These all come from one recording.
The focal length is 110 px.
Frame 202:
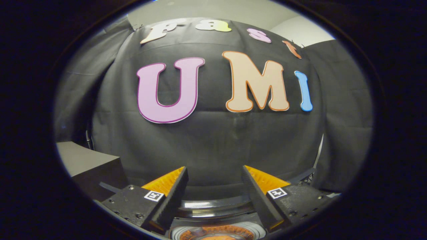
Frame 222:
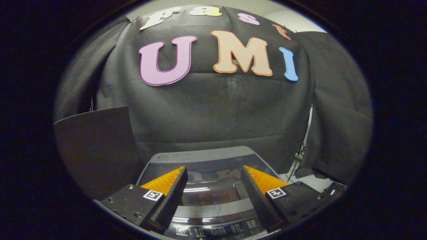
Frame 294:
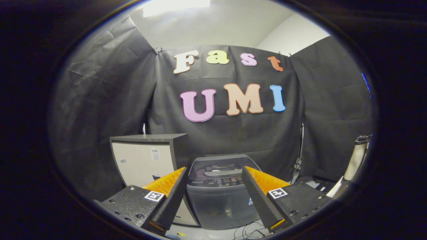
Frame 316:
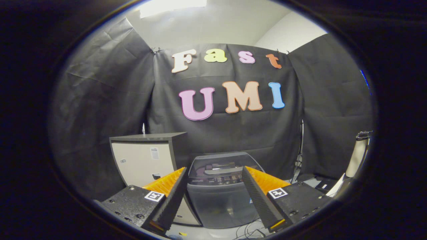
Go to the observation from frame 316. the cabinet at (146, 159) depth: 359 millimetres
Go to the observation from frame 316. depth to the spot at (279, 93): 873 millimetres
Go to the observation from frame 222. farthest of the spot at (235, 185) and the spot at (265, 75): the spot at (265, 75)
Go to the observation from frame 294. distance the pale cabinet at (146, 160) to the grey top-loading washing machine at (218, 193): 338 millimetres
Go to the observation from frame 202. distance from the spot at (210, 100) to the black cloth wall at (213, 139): 162 millimetres
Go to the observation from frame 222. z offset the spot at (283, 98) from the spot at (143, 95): 120 millimetres
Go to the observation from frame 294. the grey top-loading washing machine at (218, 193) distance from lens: 375 millimetres
